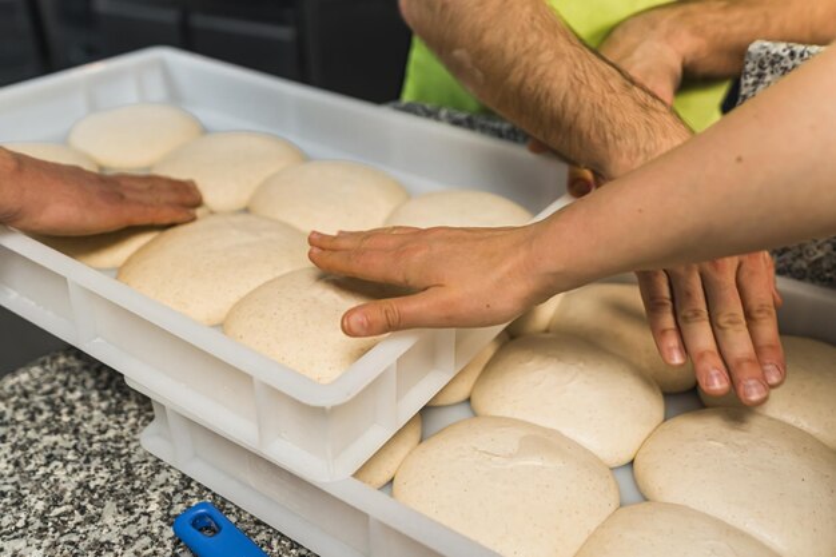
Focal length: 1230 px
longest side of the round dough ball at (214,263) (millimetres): 140
